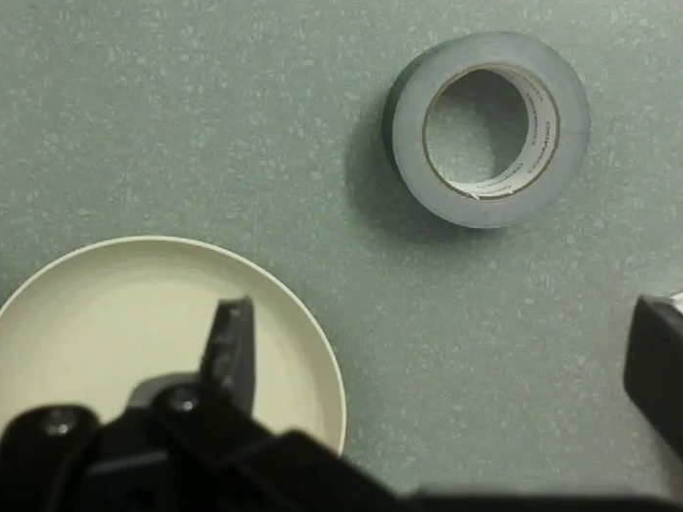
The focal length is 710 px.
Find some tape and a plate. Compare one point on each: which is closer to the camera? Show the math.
Tape: pixel (480, 205), depth ≈ 44.3 cm
Plate: pixel (101, 326), depth ≈ 49.9 cm
Depths: 44.3 < 49.9
Closer: tape
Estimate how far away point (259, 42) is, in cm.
46.6
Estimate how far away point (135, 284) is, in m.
0.491
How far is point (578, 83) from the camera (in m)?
0.416
